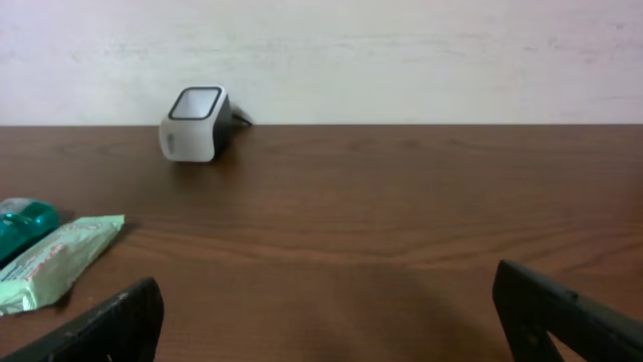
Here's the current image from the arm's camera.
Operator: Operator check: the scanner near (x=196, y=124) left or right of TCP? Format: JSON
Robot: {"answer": "left"}
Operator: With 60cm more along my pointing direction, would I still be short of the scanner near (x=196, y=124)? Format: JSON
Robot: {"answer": false}
